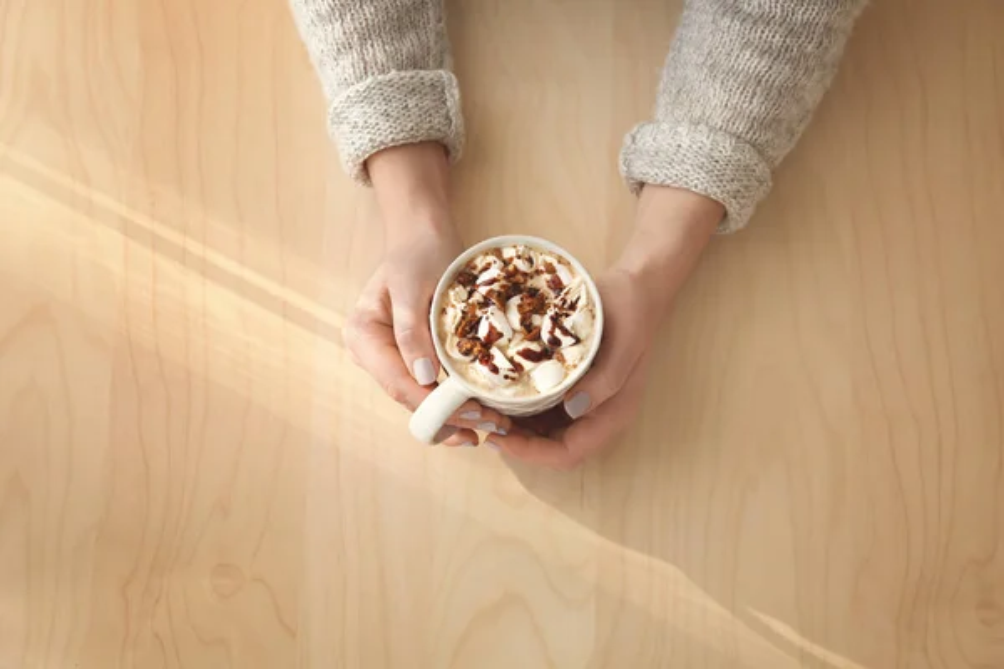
[INFO] the white ceramic mug distance to camera: 719 mm
[INFO] further back: pixel [594, 184] or the whipped cream: Pixel [594, 184]
[INFO] pixel [256, 392] depth value: 872 mm
[INFO] pixel [322, 412] z-depth: 870 mm
